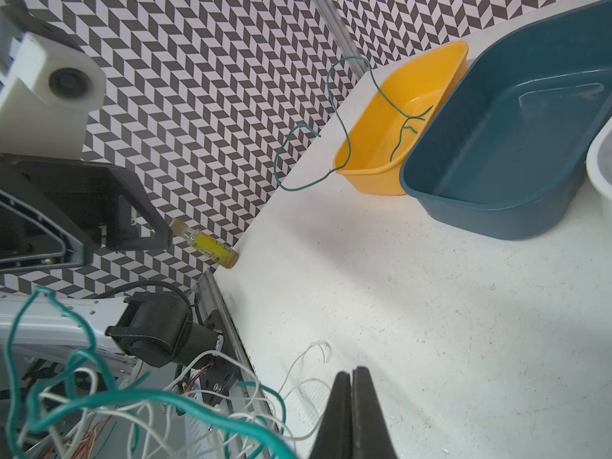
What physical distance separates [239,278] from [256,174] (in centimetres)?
30.6

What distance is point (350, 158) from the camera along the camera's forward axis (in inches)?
18.31

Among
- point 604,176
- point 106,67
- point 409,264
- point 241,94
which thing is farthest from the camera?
point 241,94

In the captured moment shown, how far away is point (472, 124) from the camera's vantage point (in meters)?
0.34

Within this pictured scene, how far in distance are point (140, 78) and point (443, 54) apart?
2.066 ft

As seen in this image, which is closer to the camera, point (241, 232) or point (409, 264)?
point (409, 264)

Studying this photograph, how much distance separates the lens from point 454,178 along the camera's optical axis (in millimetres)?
324

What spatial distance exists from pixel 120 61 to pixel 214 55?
193 millimetres

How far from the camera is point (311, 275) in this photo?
17.12 inches

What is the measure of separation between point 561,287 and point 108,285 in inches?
33.23

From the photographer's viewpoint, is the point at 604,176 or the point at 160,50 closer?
the point at 604,176

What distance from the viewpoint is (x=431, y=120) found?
31.3 cm

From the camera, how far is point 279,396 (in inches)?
12.84

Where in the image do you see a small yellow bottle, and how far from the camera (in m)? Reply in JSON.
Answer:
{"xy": [205, 244], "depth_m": 0.636}

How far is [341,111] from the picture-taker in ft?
2.61

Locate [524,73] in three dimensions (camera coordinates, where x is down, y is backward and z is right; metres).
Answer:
(-0.197, -0.310, 0.292)

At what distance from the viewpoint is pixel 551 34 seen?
10.72 inches

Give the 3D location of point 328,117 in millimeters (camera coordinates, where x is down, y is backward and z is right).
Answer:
(-340, -840, 82)
